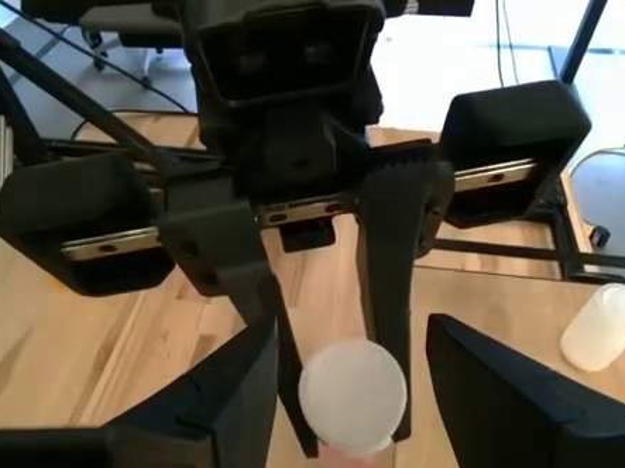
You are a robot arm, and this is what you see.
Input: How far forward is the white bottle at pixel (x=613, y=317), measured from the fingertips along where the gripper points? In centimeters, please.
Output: 14.7 cm from the fingertips.
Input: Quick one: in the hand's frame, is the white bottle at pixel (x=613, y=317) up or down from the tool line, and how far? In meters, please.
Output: Shift 0.077 m down.
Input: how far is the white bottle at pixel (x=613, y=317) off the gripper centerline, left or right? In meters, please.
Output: Approximately 0.168 m right.
